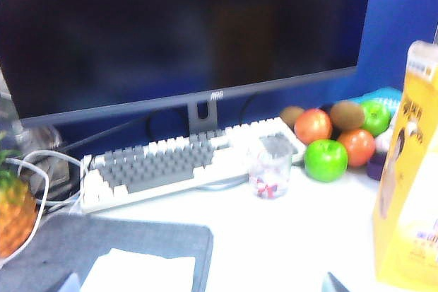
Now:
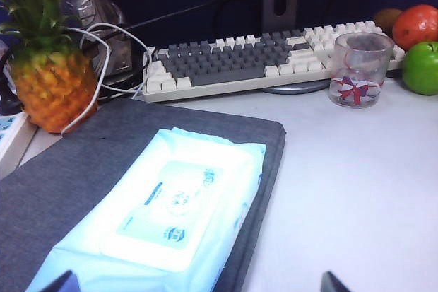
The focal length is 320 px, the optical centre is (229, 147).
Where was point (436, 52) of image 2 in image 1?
[327, 150]
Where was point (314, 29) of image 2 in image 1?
[233, 128]
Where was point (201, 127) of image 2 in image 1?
[138, 240]
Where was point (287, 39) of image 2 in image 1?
[211, 140]
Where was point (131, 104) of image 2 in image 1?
[70, 221]
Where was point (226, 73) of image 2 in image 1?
[159, 178]
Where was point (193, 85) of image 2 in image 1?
[129, 192]
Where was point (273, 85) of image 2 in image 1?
[201, 183]
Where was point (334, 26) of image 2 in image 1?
[249, 124]
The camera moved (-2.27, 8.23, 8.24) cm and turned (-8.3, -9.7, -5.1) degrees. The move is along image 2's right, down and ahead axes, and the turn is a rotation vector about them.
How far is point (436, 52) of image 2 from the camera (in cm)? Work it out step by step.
Same point in image 1: (327, 150)
Lens distortion: small
With the camera's turn undone = (327, 150) rotated by (8.3, 9.7, 5.1) degrees = (393, 114)
Disparity in y = 114 − 52 = 62 px
Pixels from centre = 114 − 147 = -33 px
Depth = (focal length × move down − pixels from centre × move ahead) / disparity = (320 × 8.23 − (-33) × 8.24) / 62 = (2633.6 − (-271.92)) / 62 = 2905.52 / 62 = 46.9 cm
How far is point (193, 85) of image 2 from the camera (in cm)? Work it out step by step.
Same point in image 1: (129, 192)
Lens distortion: small
With the camera's turn undone = (129, 192) rotated by (8.3, 9.7, 5.1) degrees = (185, 138)
Disparity in y = 138 − 85 = 53 px
Pixels from centre = 138 − 147 = -9 px
Depth = (focal length × move down − pixels from centre × move ahead) / disparity = (320 × 8.23 − (-9) × 8.24) / 53 = (2633.6 − (-74.16)) / 53 = 2707.76 / 53 = 51.1 cm
